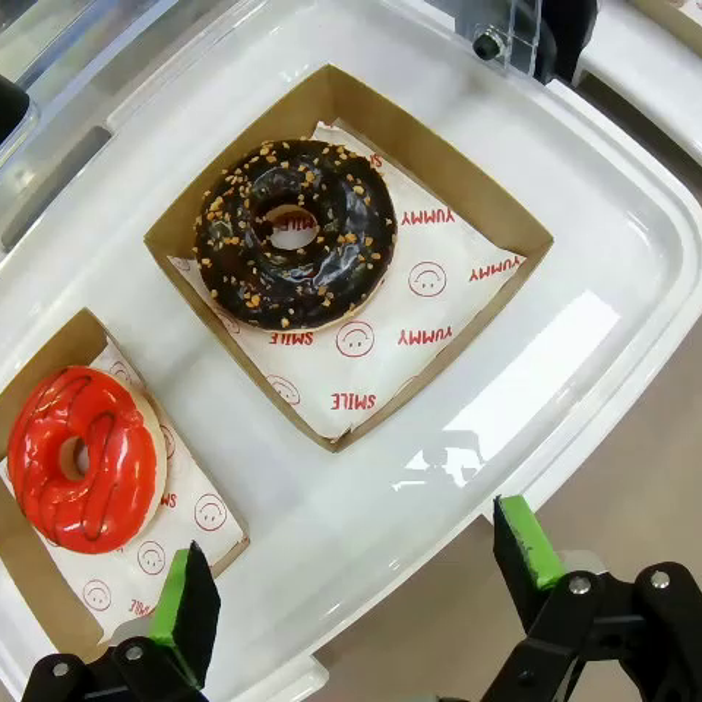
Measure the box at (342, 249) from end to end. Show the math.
True size: about 13.8 cm
Endpoints: (235, 357), (448, 144)
Size in the image = sqrt((448 - 235)^2 + (357 - 144)^2) = 301 px
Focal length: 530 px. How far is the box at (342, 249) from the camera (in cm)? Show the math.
Depth = focal length * true size / size in the image = 530 * 13.8 / 301 = 24.3 cm
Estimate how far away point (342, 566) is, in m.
0.23
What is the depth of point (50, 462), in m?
0.25
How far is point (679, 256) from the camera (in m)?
0.20
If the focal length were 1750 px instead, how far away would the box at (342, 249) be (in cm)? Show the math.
Depth = focal length * true size / size in the image = 1750 * 13.8 / 301 = 80.2 cm
